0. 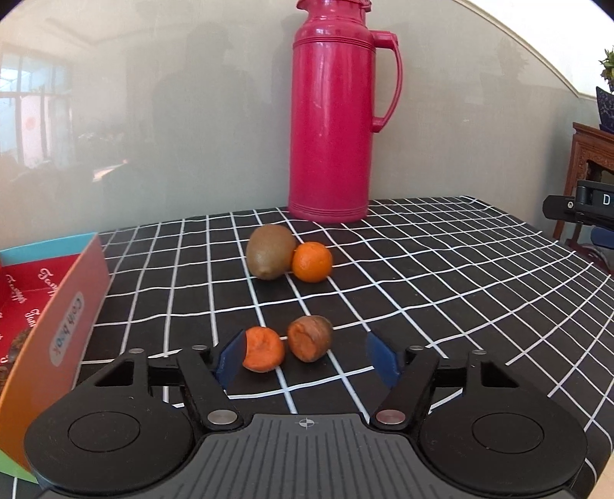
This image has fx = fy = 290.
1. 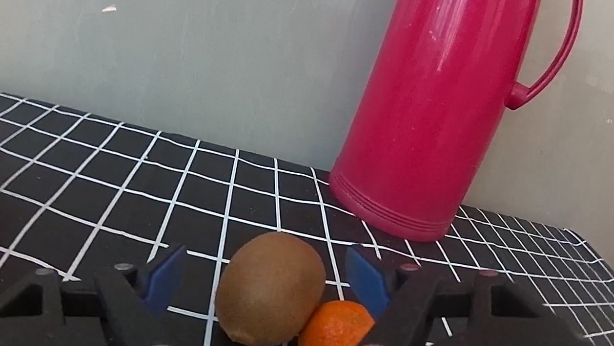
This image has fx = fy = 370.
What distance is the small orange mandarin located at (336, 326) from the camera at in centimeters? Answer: 14.7
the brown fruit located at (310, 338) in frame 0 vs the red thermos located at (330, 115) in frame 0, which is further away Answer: red thermos
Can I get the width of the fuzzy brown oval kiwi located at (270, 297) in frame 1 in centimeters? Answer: 4.3
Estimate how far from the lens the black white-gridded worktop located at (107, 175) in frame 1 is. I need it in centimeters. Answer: 25.2
